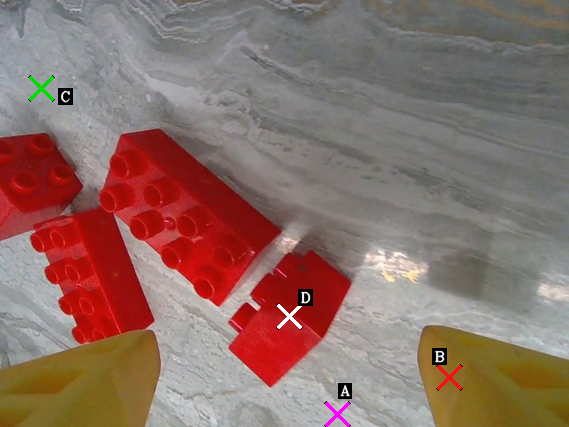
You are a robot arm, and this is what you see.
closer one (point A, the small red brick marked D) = The small red brick marked D.
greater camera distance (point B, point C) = Point C.
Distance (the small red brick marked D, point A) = 0.075 m.
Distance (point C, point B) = 0.192 m.
